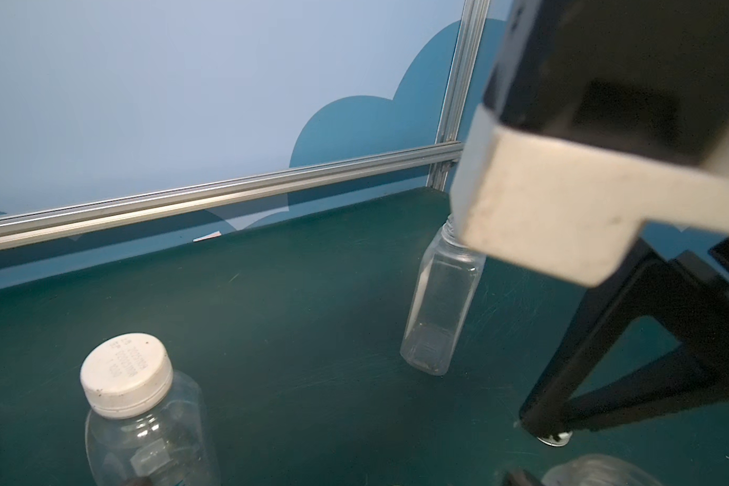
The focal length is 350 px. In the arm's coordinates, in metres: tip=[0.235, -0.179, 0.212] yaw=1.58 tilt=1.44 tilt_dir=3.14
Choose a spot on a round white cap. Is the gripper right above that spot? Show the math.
Round white cap: at (126, 372)
Where the gripper would land: below the picture
Gap right in the picture ≈ -0.090 m
Gap up in the picture ≈ 0.062 m
Picture right, in the arm's axes = (cos(yaw), sin(yaw)) = (cos(1.58), sin(1.58)) = (-0.009, 1.000)
Picture up, in the arm's axes = (-sin(yaw), cos(yaw)) = (-1.000, -0.009)
Move = gap right * picture right + gap up * picture up = -0.090 * (-0.009, 1.000) + 0.062 * (-1.000, -0.009) = (-0.061, -0.091) m
Target = tip + move = (0.235, -0.179) + (-0.061, -0.091) = (0.174, -0.270) m
Length of the move = sqrt((-0.061)^2 + (-0.091)^2) = 0.110 m
Lined up (within 0.02 m)? 0.110 >= 0.02, so no
